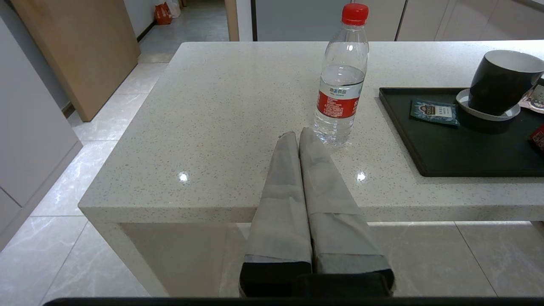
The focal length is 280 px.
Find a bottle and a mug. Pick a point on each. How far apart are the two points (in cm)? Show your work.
Bottle: at (346, 52), depth ~ 37.0 cm
Mug: at (511, 69), depth ~ 44.5 cm
Gap across the image ~ 29.0 cm
Depth gap = 44.5 - 37.0 = 7.5 cm
Total distance = sqrt(gap across the image**2 + depth gap**2) = sqrt(29.0**2 + 7.5**2) = 30.0 cm
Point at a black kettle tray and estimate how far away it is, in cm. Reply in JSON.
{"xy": [469, 150], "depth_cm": 45.4}
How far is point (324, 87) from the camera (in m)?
0.411
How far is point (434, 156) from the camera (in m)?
0.445
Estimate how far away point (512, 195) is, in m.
0.392
